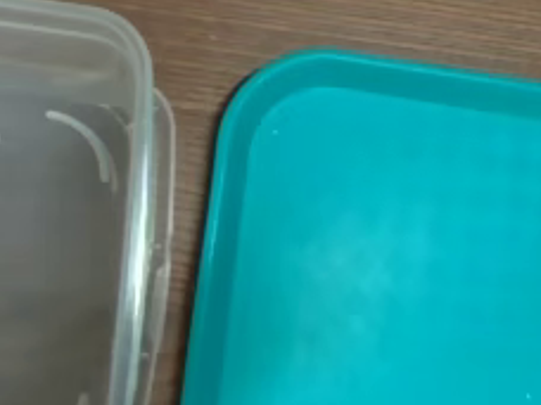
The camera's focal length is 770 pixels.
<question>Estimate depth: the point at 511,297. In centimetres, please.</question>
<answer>Depth: 35.7 cm.</answer>
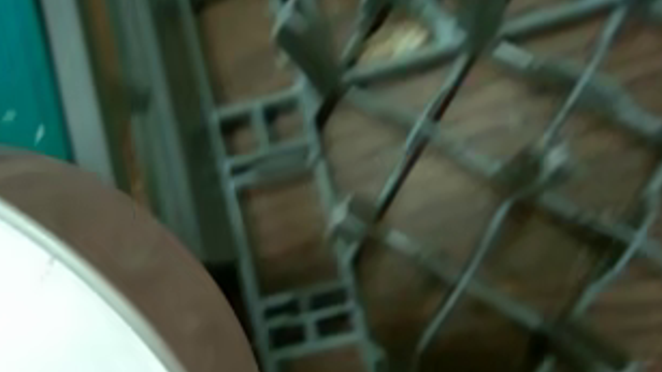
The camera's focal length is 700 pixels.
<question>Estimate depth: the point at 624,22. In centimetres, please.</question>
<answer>Depth: 24.8 cm.</answer>
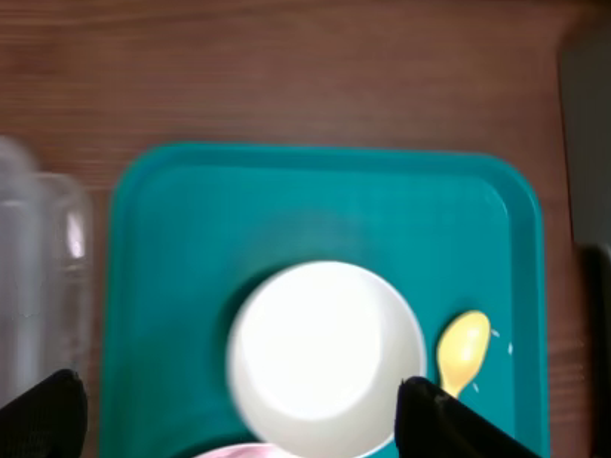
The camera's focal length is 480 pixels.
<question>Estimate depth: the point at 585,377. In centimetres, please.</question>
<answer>Depth: 38.4 cm.</answer>
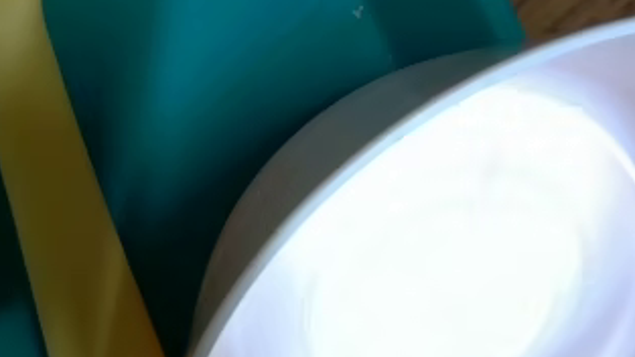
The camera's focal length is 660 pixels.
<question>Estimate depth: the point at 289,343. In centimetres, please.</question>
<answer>Depth: 11.3 cm.</answer>
